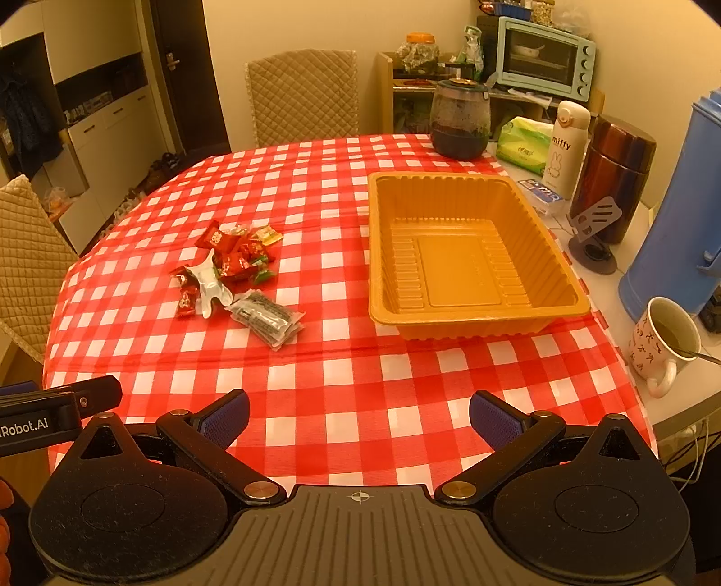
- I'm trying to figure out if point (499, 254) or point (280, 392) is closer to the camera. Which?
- point (280, 392)
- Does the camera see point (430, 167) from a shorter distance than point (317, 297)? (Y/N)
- N
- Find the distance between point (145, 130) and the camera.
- ~2.209 meters
